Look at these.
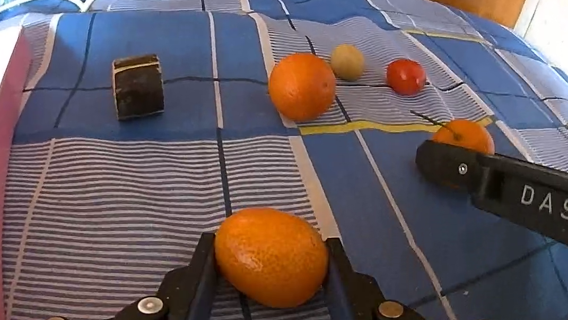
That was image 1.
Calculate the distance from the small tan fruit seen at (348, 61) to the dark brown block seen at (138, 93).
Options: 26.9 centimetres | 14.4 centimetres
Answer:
14.4 centimetres
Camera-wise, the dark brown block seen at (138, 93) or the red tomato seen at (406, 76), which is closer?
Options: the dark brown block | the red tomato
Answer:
the dark brown block
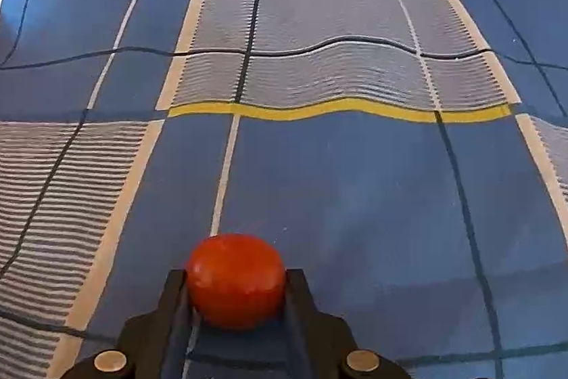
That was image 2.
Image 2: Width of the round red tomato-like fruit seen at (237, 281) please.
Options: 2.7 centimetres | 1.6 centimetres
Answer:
2.7 centimetres
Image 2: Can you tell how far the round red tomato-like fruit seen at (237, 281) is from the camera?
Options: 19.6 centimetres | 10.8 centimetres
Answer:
10.8 centimetres
